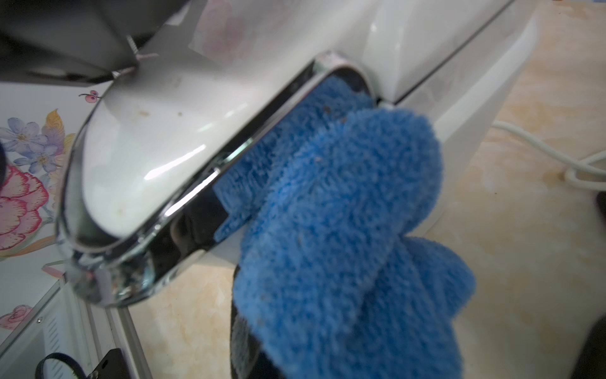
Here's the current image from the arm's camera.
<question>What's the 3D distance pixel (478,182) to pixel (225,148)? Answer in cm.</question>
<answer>About 28.3 centimetres apart.</answer>
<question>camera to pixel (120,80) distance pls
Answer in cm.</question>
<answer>It's roughly 6.4 centimetres from the lens.</answer>
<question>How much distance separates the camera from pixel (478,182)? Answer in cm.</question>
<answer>Approximately 23.2 centimetres.</answer>
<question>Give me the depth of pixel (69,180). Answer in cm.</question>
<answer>The camera is 6.2 centimetres from pixel (69,180).</answer>
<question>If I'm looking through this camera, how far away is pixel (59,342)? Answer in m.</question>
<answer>0.334 metres or so.</answer>
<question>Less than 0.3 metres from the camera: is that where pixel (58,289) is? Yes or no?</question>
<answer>No</answer>
